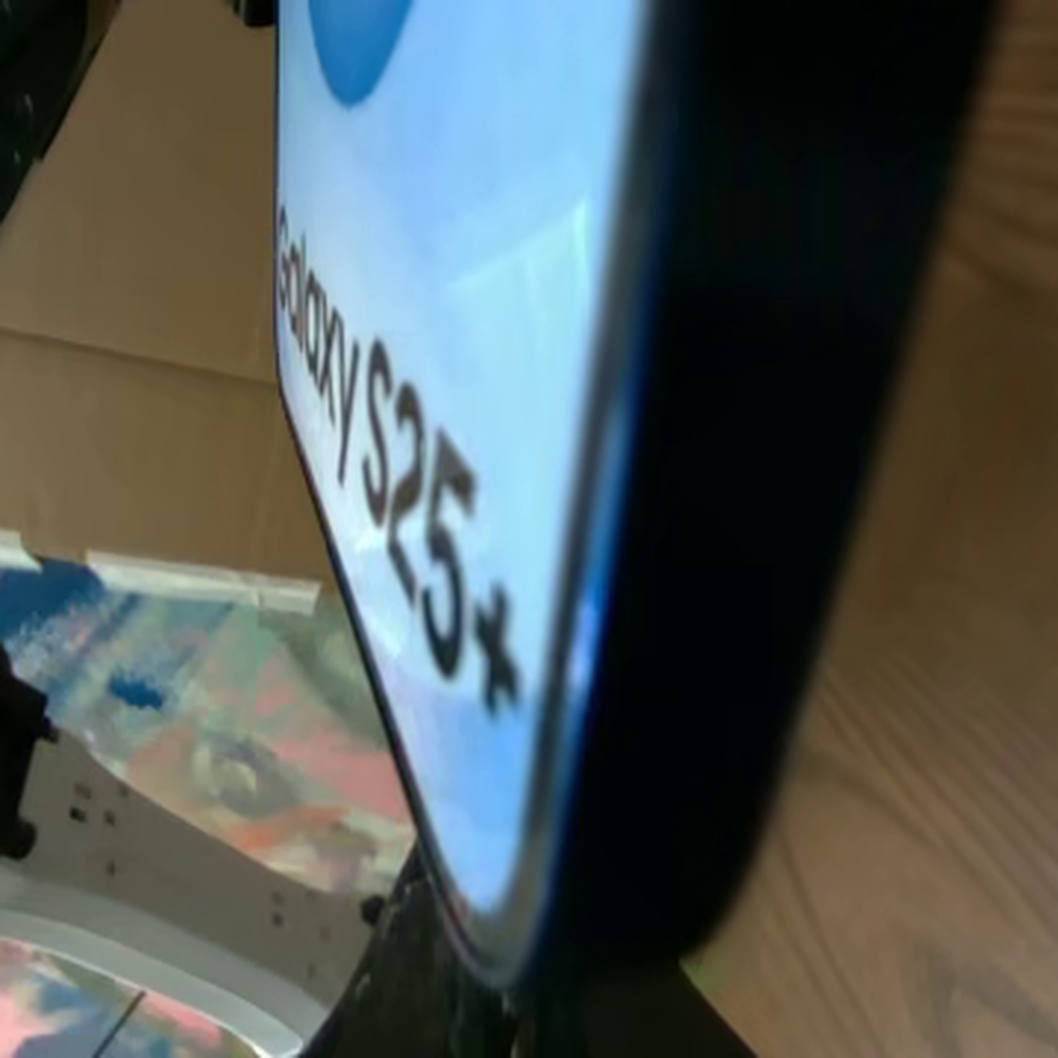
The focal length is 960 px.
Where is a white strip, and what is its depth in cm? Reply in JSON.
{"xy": [127, 574], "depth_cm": 96.2}
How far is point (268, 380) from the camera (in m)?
0.909
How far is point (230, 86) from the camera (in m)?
0.792
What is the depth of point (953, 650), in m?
0.338
